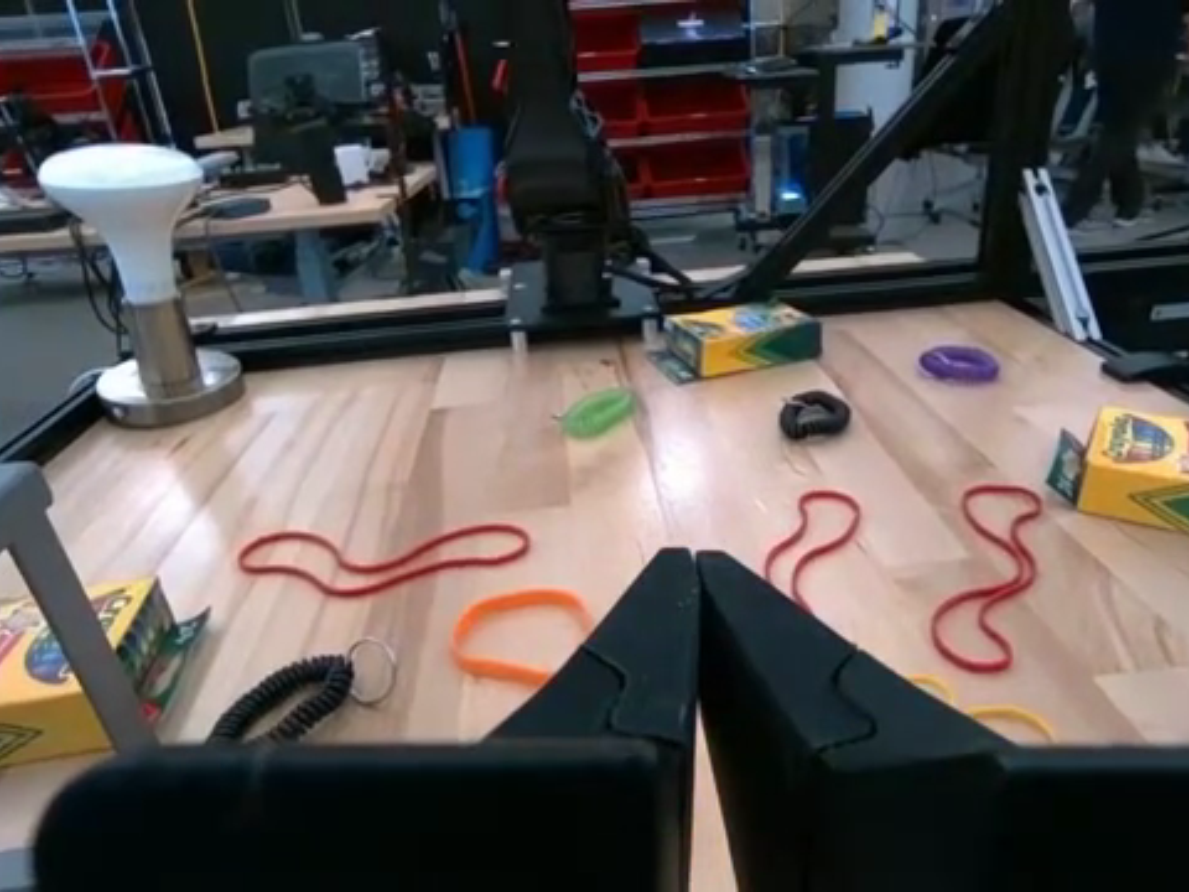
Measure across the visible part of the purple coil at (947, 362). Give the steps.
Actual size ≈ 5.1 cm
Endpoints: (920, 359), (998, 368)
Apparent size = √((998 - 920)² + (368 - 359)²) = 79 px
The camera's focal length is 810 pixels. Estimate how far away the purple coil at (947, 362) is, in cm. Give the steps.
Distance = focal length · actual size / apparent size = 810 · 5.1 / 79 = 52.3 cm
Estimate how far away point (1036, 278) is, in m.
0.668
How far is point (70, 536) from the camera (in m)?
0.433
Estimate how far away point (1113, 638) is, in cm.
30.8
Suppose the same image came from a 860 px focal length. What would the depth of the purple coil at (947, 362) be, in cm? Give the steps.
Distance = focal length · actual size / apparent size = 860 · 5.1 / 79 = 55.5 cm
